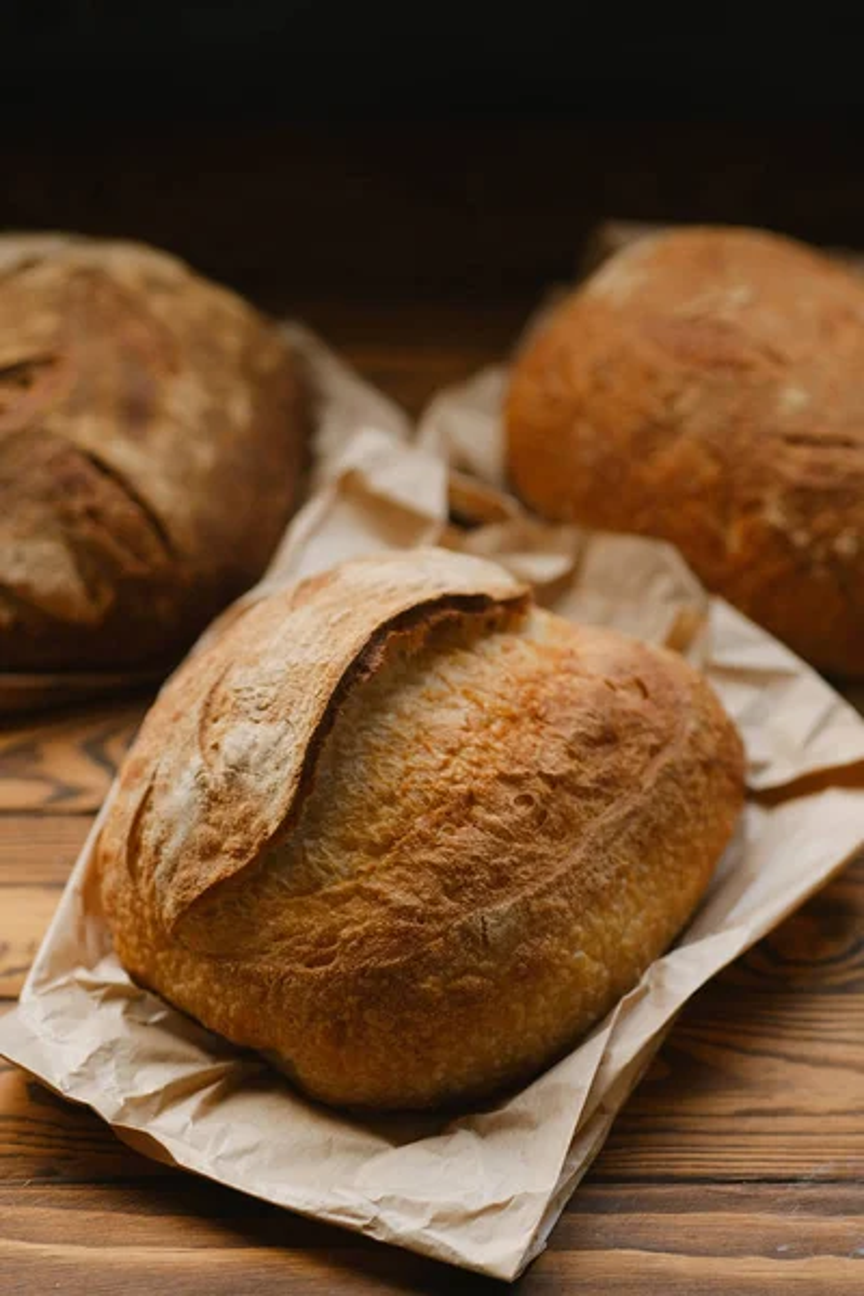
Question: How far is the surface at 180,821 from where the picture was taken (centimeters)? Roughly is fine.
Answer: 69 cm.

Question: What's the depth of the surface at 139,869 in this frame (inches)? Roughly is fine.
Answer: Approximately 28 in.

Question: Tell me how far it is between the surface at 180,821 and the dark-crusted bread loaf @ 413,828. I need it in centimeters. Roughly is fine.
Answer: Approximately 7 cm.

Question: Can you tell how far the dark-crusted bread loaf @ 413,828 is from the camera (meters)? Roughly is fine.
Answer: Around 0.68 m.

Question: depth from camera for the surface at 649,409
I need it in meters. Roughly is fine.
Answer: It's 0.89 m away.

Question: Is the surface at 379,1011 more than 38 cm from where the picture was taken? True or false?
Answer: true

